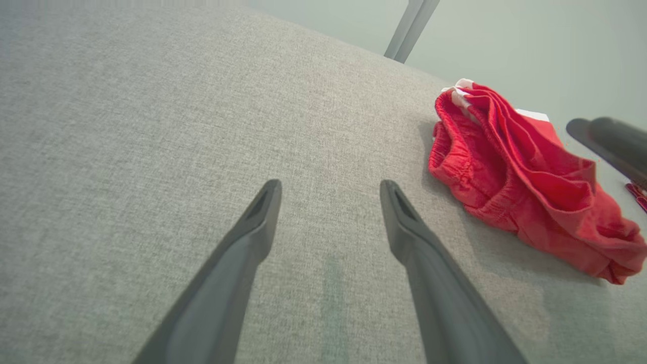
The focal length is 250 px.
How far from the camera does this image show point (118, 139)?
0.135 metres

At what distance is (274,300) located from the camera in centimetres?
11.4

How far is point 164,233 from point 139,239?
10 mm

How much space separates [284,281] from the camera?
0.120 metres

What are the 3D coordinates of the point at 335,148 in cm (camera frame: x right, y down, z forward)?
(0.9, -1.9, 18.4)

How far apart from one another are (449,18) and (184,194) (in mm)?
699

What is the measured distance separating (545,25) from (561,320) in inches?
28.46

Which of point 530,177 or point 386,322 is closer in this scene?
point 386,322

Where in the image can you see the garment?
(506, 171)

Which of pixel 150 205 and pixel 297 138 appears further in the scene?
pixel 297 138

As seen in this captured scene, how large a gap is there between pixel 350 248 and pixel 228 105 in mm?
129

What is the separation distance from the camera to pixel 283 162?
0.161 m

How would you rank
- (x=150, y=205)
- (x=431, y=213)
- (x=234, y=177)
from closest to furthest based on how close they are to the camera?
(x=150, y=205) → (x=234, y=177) → (x=431, y=213)

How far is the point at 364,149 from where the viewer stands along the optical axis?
0.633 feet

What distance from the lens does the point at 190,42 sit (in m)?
0.214

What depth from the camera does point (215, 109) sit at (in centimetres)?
17.0

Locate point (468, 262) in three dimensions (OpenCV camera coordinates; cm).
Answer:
(9.5, 5.8, 15.9)

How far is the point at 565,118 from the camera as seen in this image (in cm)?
73.2
